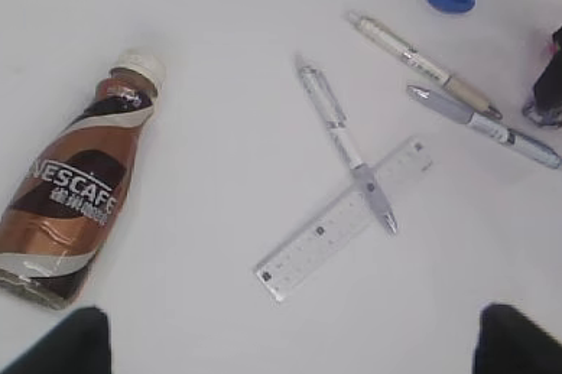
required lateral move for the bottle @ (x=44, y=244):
Left.
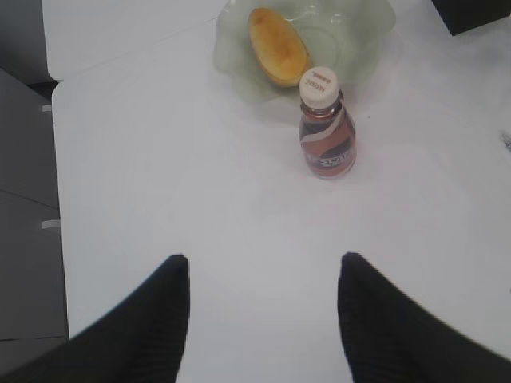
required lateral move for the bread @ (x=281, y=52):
Right.
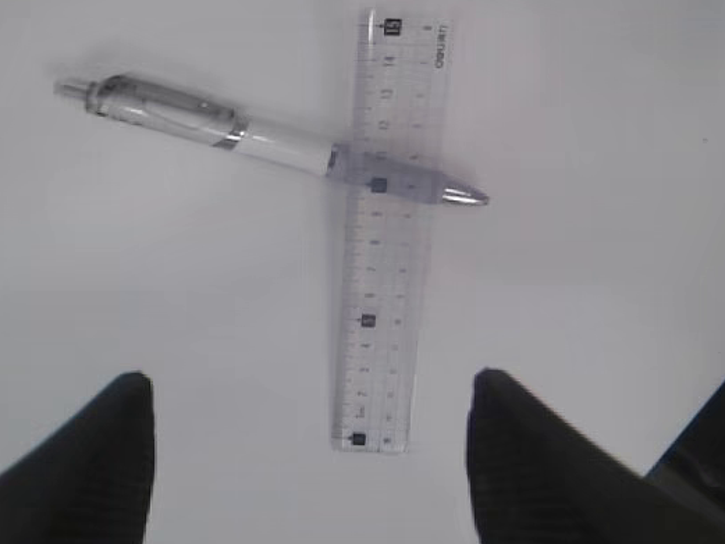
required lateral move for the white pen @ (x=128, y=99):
Left.
